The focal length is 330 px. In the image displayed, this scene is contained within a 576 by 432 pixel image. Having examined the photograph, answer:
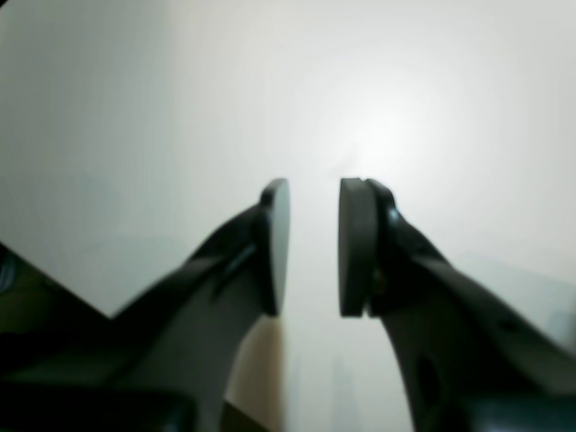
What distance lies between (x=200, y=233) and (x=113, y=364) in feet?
0.52

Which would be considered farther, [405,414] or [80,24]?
[80,24]

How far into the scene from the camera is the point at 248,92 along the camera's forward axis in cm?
23.0

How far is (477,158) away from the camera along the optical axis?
208mm

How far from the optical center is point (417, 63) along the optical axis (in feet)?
0.75

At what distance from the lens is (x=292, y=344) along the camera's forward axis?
0.19 meters

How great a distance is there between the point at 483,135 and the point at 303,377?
195 mm

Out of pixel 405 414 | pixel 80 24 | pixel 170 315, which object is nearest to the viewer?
pixel 170 315

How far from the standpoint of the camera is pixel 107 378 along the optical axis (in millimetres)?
49

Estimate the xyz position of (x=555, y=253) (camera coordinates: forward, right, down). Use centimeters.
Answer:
(18.9, 16.9, 2.4)

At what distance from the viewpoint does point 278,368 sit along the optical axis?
0.18 meters

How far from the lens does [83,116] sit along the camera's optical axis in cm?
23.3

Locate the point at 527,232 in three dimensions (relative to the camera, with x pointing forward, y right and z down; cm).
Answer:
(19.4, 15.3, 1.1)

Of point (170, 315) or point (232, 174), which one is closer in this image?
point (170, 315)

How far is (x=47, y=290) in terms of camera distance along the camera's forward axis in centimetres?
93.6

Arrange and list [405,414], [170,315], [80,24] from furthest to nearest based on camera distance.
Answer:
[80,24] → [405,414] → [170,315]

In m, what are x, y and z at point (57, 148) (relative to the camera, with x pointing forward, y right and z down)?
(0.228, -0.150, -0.044)

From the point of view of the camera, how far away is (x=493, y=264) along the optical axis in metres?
0.19

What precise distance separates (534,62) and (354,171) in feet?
0.54

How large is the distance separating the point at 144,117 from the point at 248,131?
0.07 m

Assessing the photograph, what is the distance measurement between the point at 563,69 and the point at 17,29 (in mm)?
403

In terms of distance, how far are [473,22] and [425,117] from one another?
0.09m

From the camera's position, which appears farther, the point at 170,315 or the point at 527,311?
the point at 527,311
